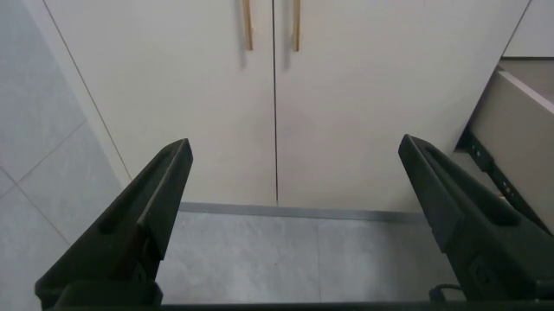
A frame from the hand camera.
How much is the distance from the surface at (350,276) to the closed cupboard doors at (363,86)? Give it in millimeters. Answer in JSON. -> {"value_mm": 533}
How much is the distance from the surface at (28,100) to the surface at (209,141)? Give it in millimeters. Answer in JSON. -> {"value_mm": 348}
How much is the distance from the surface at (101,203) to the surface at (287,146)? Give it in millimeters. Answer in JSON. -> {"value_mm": 500}
